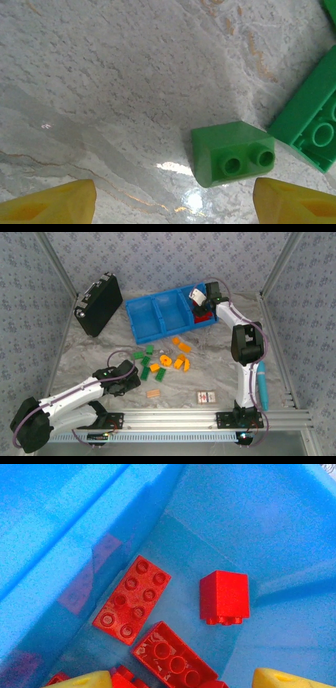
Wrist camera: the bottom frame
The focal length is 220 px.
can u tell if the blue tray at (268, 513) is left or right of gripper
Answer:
Right
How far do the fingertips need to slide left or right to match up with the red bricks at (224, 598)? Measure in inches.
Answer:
Right 1.4 inches
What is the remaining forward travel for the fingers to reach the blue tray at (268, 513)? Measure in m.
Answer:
Approximately 0.099 metres
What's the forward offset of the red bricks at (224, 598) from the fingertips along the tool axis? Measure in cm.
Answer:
Approximately 9.6 centimetres
